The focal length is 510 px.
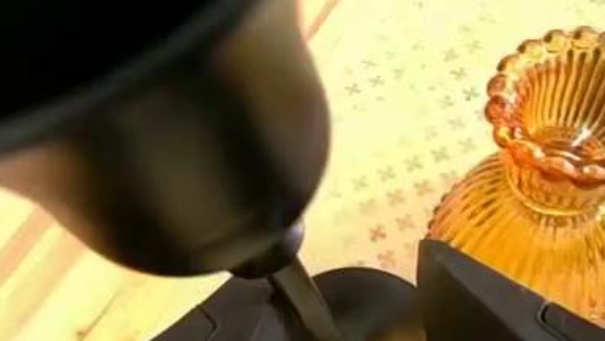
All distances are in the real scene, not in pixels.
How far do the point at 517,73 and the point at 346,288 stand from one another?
10.0cm

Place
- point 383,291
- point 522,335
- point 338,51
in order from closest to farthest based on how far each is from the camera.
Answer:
1. point 522,335
2. point 383,291
3. point 338,51

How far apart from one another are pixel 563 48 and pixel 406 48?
32.2 cm

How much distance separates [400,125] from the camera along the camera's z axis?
378 mm

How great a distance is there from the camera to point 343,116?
39.4 cm

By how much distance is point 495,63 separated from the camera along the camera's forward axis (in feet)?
1.26

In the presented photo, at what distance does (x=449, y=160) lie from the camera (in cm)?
35.3

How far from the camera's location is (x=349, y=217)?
0.35m

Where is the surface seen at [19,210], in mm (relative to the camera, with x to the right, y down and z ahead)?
(-231, 33, 424)

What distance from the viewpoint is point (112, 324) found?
0.35 meters

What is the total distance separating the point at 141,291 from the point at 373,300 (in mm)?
239

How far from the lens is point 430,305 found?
0.314ft

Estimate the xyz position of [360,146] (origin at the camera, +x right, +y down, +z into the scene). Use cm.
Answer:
(4.3, -1.8, 37.7)

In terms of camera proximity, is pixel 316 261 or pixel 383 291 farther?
pixel 316 261

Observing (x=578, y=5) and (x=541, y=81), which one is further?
(x=578, y=5)

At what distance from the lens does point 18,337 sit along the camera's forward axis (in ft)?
1.20

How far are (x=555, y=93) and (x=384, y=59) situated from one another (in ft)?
1.05
